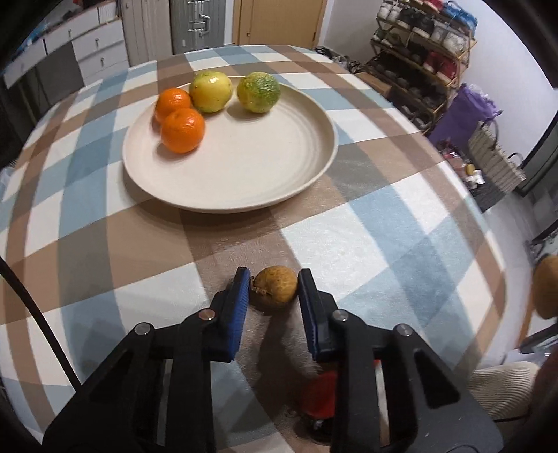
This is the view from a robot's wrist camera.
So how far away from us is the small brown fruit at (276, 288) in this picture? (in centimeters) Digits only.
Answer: 11.4
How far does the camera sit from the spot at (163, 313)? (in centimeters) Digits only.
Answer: 12.5
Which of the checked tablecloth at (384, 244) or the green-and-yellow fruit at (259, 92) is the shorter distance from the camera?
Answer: checked tablecloth
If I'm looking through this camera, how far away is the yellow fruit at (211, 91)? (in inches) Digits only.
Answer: 7.7
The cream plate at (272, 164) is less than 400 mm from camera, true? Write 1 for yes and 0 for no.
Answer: 1
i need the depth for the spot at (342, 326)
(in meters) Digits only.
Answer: 0.071
